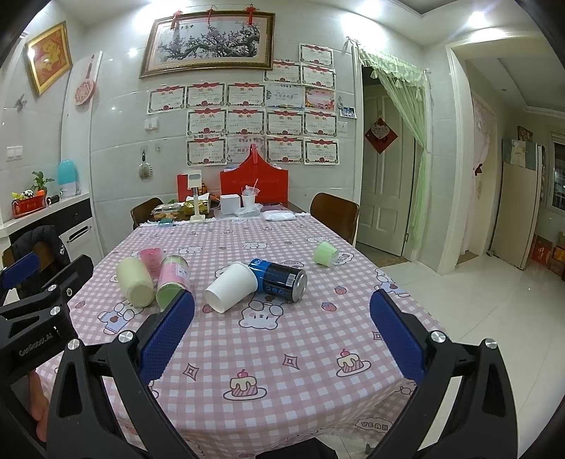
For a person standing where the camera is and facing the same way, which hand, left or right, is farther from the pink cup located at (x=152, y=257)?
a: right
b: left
a
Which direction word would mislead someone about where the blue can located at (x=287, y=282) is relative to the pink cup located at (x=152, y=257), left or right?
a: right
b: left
b
